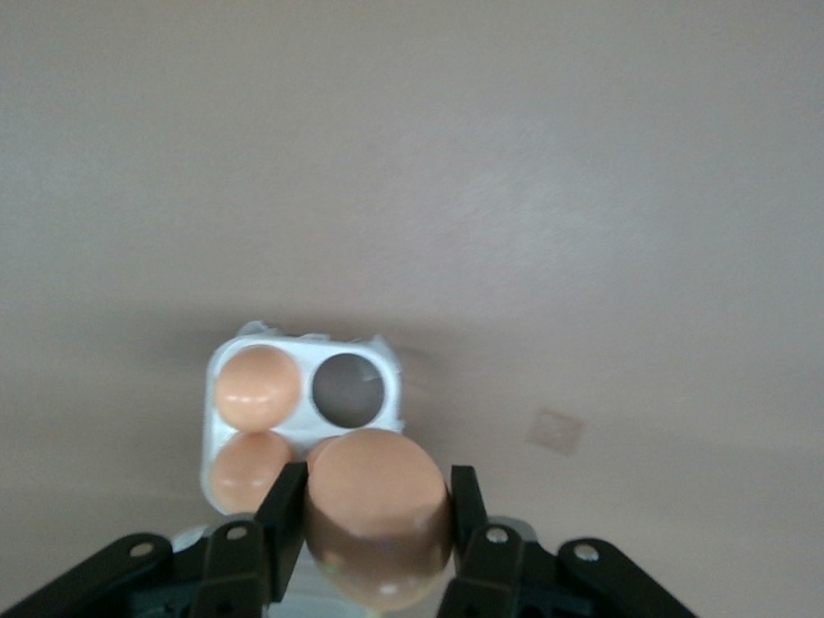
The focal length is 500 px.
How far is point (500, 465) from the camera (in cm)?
30.2
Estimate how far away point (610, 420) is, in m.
0.30
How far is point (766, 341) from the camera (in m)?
0.30
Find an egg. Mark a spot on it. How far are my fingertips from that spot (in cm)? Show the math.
Where the fingertips would meet: pixel (382, 492), depth ≈ 16.4 cm
Egg: pixel (259, 380), depth ≈ 25.1 cm
Forward = object depth - fingertip depth = 25.1 - 16.4 = 8.7 cm
Right of the fingertips ≈ -6.8 cm
Down from the fingertips ≈ -2.5 cm
Distance = √(forward² + right² + down²) = √(8.7² + (-6.8)² + (-2.5)²) = 11.3 cm
